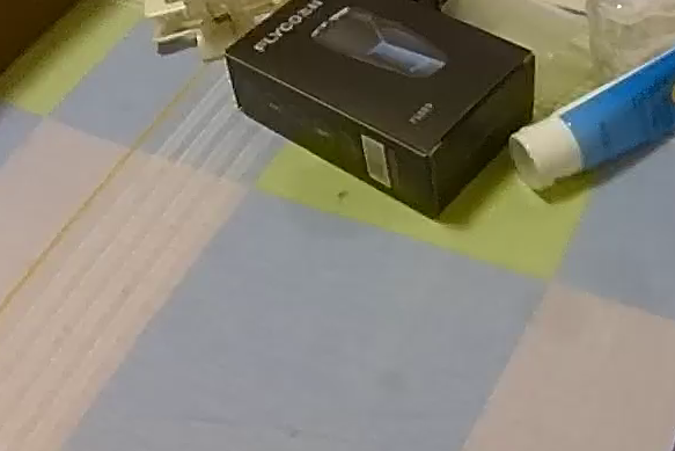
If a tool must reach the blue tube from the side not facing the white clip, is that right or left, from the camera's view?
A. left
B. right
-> B
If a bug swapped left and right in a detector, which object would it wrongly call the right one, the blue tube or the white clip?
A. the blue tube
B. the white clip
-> B
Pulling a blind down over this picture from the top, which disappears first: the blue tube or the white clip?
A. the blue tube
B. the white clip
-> B
